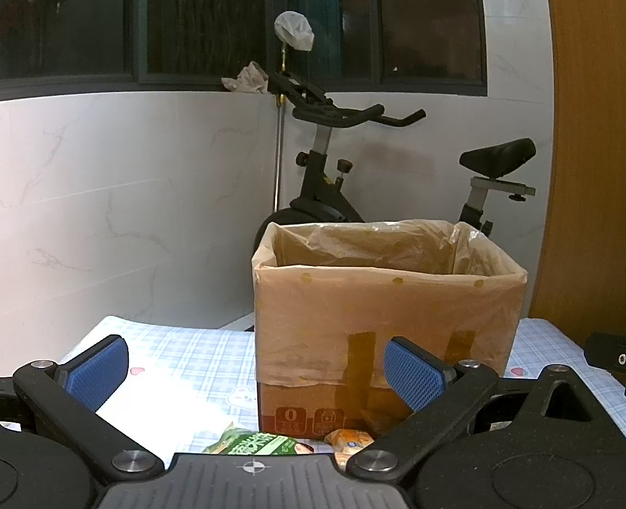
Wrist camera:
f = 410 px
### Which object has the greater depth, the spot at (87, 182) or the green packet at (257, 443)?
the spot at (87, 182)

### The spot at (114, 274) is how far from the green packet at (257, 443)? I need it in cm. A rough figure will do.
around 107 centimetres

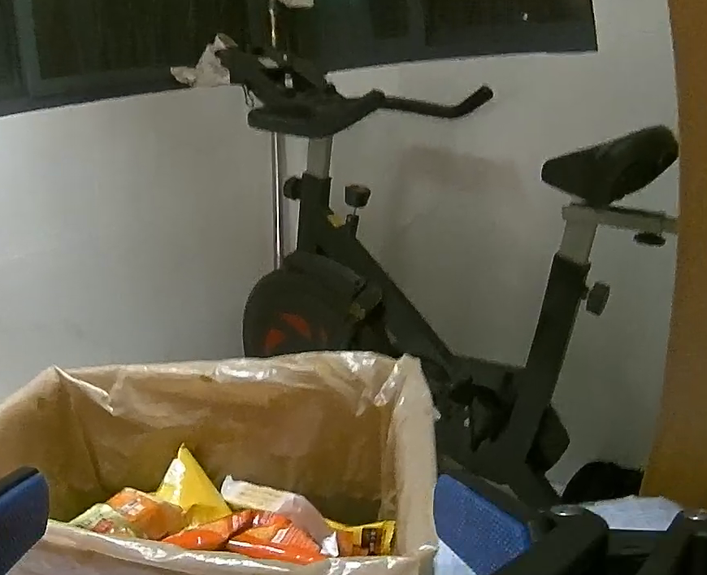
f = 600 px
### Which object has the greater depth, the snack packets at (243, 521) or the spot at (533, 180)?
the spot at (533, 180)

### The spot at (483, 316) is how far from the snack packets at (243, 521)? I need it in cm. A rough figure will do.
around 110 centimetres

